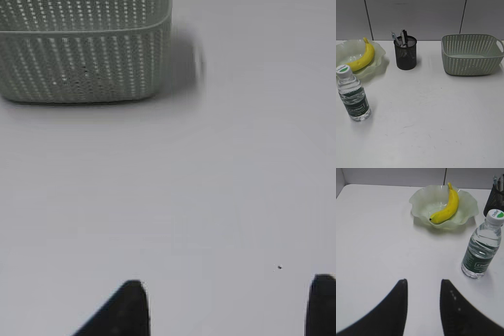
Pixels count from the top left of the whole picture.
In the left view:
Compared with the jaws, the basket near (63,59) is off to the left.
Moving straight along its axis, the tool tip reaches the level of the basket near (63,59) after 0.376 meters.
